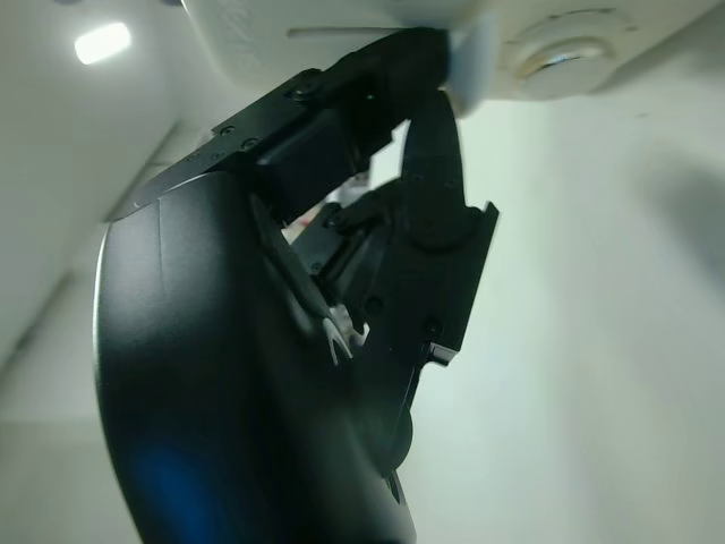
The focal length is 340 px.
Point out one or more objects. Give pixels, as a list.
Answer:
- white lever [475,58]
- round knob [561,54]

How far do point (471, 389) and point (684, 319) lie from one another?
116 mm

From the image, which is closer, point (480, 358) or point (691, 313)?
point (691, 313)

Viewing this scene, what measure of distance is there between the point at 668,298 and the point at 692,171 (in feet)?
0.105

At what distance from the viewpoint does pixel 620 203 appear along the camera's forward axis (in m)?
0.094

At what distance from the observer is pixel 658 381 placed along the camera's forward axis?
91mm

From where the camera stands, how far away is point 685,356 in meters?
0.083

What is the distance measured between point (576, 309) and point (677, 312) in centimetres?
3.1

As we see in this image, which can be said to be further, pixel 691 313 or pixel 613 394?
pixel 613 394

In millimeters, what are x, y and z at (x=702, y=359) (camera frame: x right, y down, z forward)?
(85, 24, 80)

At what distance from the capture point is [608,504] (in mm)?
110

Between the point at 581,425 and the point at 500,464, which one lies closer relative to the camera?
the point at 581,425

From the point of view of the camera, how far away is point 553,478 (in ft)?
0.439

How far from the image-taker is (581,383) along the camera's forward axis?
0.379ft

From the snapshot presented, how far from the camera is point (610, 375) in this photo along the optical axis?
105mm

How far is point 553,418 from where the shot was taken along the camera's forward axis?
13.0 cm

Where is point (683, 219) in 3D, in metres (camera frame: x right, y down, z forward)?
(0.079, -0.011, 0.079)
